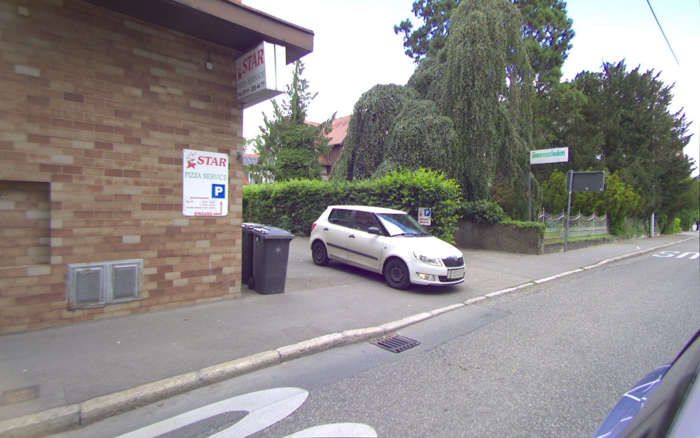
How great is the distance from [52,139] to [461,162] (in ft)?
44.0

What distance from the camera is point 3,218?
3966 mm

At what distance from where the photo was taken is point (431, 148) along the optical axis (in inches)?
479

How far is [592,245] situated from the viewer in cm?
1723

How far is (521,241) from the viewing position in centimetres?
1381

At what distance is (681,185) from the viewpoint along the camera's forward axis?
28.7 metres

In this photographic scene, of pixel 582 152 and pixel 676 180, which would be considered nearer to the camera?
pixel 582 152

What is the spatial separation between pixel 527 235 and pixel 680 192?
24940 mm

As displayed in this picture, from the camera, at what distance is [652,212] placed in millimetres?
26164

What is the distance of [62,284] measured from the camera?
13.8 ft

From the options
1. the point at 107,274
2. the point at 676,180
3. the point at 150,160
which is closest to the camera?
the point at 107,274

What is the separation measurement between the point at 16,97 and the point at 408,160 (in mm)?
10217

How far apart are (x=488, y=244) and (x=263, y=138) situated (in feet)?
81.4

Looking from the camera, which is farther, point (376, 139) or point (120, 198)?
point (376, 139)

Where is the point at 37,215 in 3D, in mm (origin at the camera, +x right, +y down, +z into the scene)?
(-3524, 8, 4144)

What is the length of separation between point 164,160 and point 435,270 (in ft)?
15.7

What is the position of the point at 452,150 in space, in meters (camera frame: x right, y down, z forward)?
(3.65, -2.08, 12.25)

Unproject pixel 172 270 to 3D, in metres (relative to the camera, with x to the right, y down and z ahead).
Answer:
(-2.37, 0.73, 4.99)

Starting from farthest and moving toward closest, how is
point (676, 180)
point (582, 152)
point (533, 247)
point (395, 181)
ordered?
1. point (676, 180)
2. point (582, 152)
3. point (533, 247)
4. point (395, 181)

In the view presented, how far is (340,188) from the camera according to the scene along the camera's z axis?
1318cm

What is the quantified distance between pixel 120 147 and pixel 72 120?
55cm

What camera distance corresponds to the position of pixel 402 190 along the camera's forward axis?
36.4 feet

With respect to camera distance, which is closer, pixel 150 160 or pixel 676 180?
pixel 150 160
